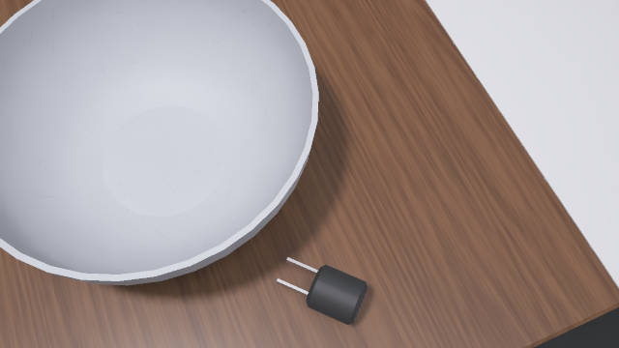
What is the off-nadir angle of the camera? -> About 25 degrees.
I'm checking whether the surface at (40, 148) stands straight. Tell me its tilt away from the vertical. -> About 43 degrees.
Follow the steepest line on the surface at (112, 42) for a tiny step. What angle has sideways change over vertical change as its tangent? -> About 34 degrees.
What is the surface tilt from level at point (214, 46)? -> About 47 degrees.
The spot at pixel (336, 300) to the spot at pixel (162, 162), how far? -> About 14 cm.
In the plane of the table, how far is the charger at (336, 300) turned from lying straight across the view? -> About 24 degrees.
